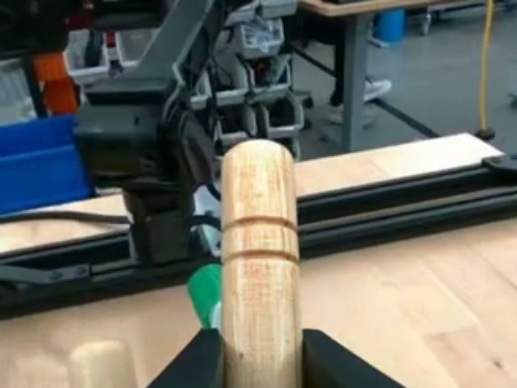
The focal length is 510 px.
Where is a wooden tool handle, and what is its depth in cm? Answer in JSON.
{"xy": [256, 276], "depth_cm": 9.9}
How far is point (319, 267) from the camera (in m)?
0.42
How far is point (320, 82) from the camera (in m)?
3.47
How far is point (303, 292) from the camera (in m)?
0.40
